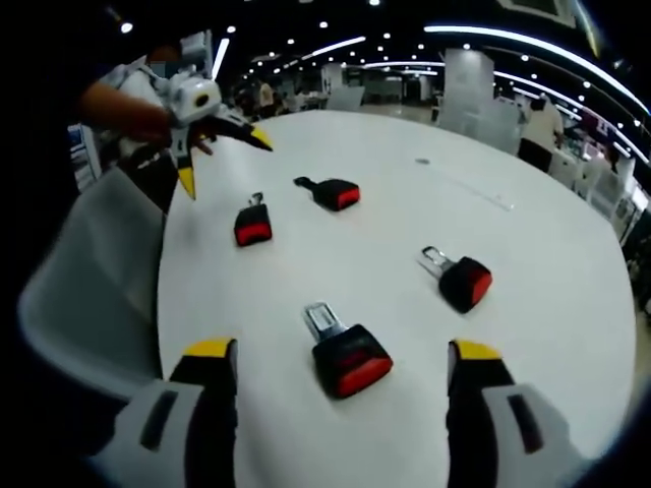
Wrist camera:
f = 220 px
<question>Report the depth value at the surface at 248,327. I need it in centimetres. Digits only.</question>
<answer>19</answer>
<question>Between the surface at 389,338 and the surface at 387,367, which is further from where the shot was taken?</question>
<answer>surface at 389,338</answer>
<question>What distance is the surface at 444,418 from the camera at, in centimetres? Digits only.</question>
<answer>11</answer>
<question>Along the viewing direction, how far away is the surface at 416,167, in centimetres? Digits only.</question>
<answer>45</answer>
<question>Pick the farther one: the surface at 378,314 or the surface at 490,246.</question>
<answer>surface at 490,246</answer>
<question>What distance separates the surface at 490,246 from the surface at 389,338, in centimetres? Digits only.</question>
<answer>20</answer>
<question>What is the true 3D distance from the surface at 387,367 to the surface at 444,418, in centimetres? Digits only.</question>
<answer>7</answer>
